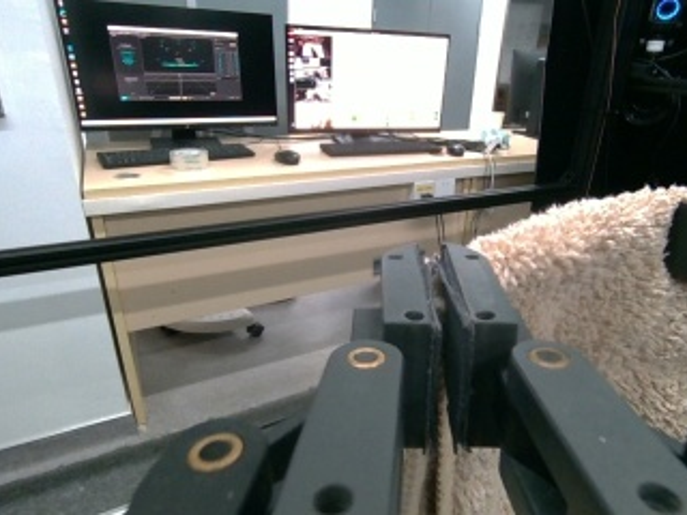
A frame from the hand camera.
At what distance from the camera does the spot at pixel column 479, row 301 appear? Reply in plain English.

Approximately 0.08 metres.

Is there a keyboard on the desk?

Yes, there is.

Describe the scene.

A dark grey gripper points toward a light wood desk holding lit monitors, keyboards and mice. A fluffy tan fabric fills the right side, and a black bar crosses the view in front of the desk. The floor beneath is grey.

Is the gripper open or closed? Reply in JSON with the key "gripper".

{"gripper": "closed"}

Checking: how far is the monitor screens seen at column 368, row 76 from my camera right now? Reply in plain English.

Around 1.70 metres.

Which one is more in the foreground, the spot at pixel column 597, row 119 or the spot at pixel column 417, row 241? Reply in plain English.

Pretty sure it's the spot at pixel column 597, row 119.

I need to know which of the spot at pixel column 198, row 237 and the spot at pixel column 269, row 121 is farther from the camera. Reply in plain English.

My answer is the spot at pixel column 269, row 121.

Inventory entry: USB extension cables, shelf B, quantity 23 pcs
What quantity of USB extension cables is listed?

23 pcs

